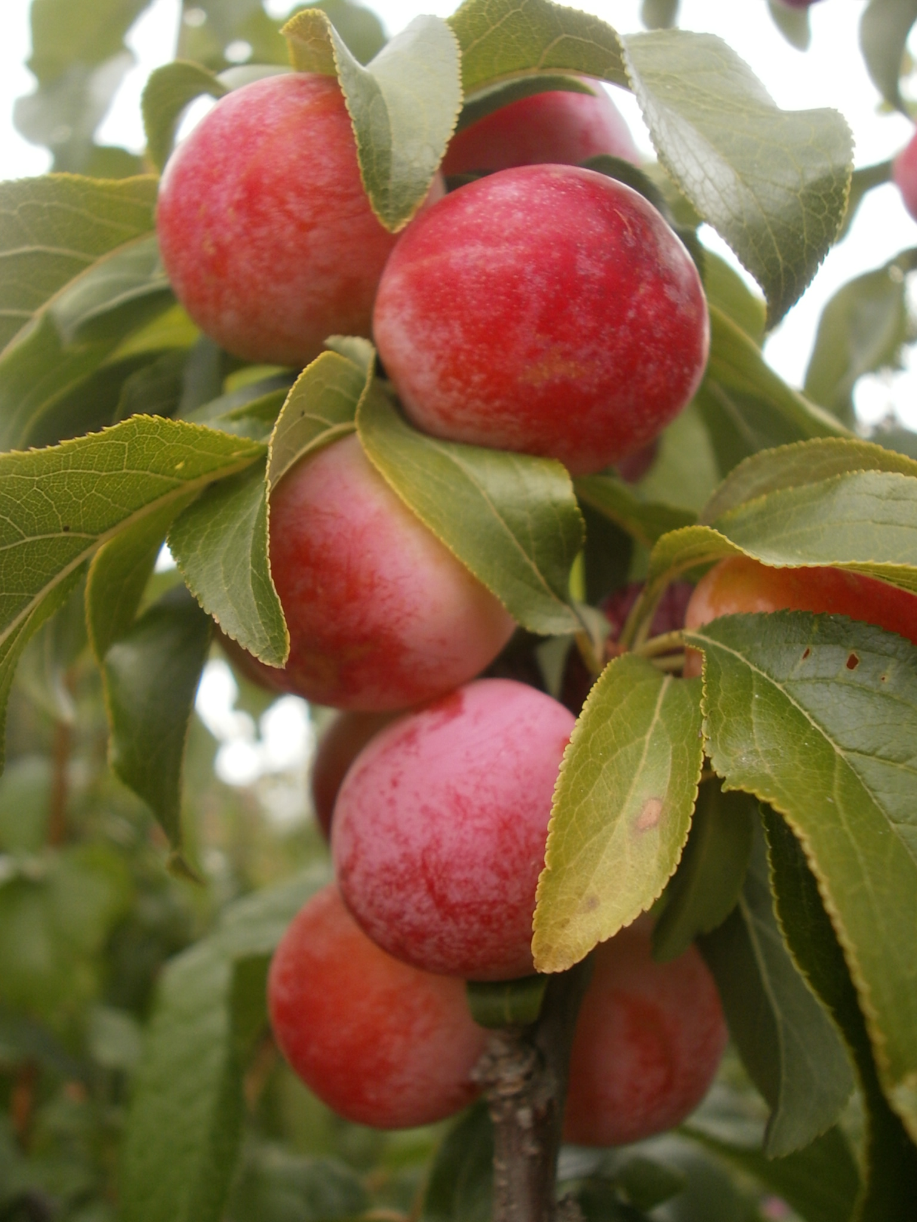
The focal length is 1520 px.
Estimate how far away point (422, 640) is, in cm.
24.8
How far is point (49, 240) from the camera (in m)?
0.293
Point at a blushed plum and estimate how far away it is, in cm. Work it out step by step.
Position in the image: (544, 317)
Edges: (380, 292), (708, 343)
Span in the image = √((708 − 380)² + (343 − 292)²) = 332 px
Actual span ≈ 5.3 cm
Distance = focal length × actual span / span in the image = 1520 × 5.3 / 332 = 24.3 cm
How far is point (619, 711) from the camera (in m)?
0.226
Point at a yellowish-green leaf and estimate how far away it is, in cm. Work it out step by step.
Position in the image: (618, 809)
Edges: (562, 971), (661, 675)
Span in the image = √((661 − 562)² + (971 − 675)²) = 312 px
Actual span ≈ 4.4 cm
Distance = focal length × actual span / span in the image = 1520 × 4.4 / 312 = 21.4 cm
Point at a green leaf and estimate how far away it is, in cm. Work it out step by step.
Position in the image: (777, 1020)
Edges: (759, 829), (813, 1139)
Span in the image = √((813 − 759)² + (1139 − 829)²) = 315 px
Actual span ≈ 5.6 cm
Distance = focal length × actual span / span in the image = 1520 × 5.6 / 315 = 27.0 cm
